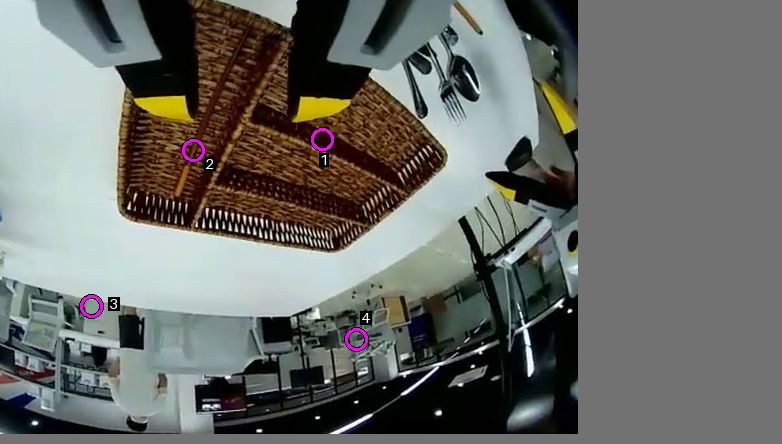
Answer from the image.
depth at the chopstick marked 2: 0.24 m
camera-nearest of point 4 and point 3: point 3
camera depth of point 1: 0.24 m
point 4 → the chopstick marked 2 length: 4.81 m
